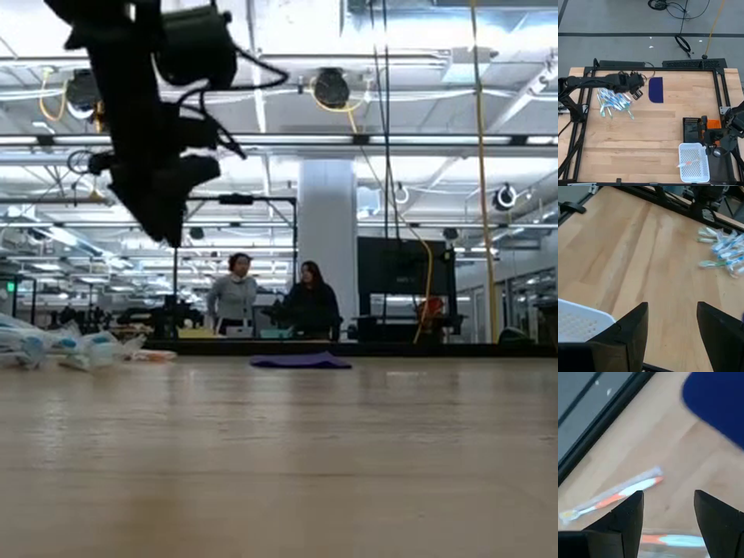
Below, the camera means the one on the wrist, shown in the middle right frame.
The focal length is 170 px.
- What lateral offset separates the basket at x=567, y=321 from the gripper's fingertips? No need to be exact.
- From here, 0.12 m left.
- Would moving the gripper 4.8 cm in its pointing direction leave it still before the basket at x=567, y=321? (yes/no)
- yes
